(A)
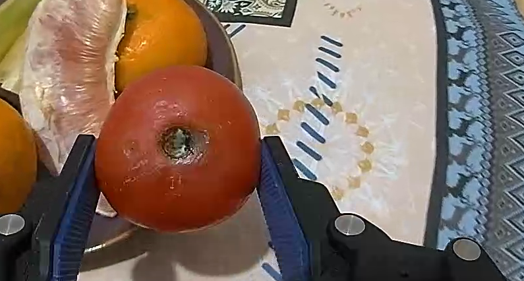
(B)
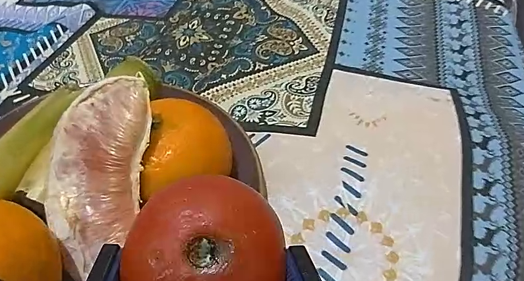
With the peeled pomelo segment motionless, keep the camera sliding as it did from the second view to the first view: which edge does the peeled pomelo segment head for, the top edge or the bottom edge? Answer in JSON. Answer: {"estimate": "the top edge"}
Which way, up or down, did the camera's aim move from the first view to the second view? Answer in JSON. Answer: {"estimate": "up"}
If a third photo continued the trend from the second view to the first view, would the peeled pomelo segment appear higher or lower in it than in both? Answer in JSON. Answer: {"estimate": "higher"}
